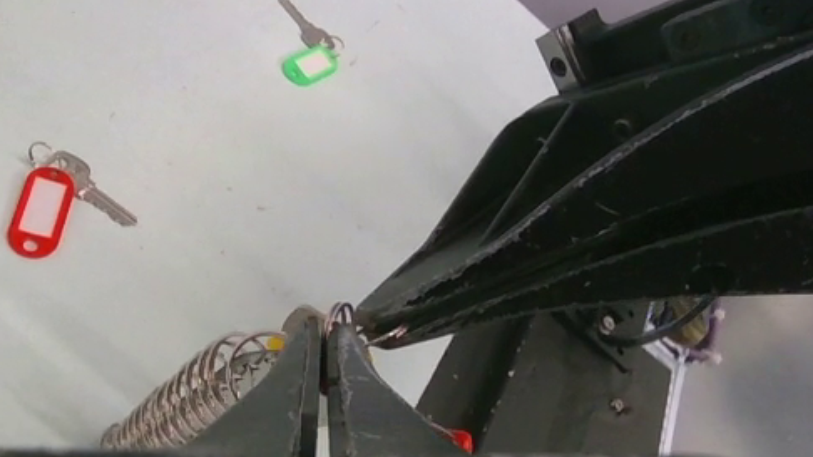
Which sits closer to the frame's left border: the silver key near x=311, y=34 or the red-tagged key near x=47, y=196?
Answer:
The red-tagged key.
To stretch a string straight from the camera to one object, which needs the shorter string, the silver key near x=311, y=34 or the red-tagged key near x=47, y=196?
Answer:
The red-tagged key.
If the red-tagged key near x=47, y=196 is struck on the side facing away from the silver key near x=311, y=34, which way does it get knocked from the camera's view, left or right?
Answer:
Right.
